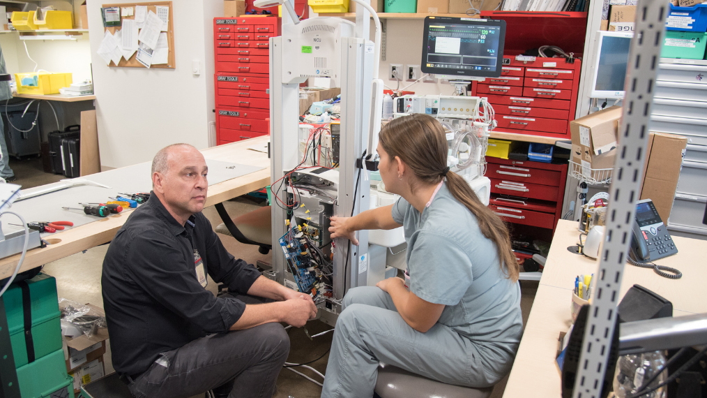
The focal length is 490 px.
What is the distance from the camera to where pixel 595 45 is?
286 centimetres

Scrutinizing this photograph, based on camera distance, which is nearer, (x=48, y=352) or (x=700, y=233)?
(x=48, y=352)

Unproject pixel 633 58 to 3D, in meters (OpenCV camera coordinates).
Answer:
(0.27, -0.14, 0.48)

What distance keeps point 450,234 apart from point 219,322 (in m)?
0.78

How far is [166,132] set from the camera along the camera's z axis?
16.4 feet

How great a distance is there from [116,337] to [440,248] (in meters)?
1.03

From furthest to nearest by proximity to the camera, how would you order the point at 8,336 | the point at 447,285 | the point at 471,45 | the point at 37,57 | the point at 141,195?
the point at 37,57
the point at 471,45
the point at 141,195
the point at 8,336
the point at 447,285

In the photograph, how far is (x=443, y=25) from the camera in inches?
111

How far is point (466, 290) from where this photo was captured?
1289mm

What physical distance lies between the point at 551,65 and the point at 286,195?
1.92 meters

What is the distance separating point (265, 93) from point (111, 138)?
227 centimetres

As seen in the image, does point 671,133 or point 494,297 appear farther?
point 671,133

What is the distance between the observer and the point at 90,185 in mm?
2252

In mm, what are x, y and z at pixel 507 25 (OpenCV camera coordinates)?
(1067, -1202, 3389)

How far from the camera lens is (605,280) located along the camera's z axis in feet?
1.68

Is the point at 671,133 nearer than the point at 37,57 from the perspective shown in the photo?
Yes

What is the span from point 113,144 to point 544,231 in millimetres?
4520

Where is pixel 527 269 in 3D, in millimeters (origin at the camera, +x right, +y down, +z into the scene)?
(1109, 447, 3108)

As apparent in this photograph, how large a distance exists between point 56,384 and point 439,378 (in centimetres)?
129

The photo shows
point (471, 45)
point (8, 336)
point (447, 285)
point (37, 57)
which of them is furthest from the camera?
point (37, 57)

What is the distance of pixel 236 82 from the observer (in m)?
4.33

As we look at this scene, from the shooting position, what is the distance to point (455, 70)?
2759mm

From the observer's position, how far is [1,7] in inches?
228
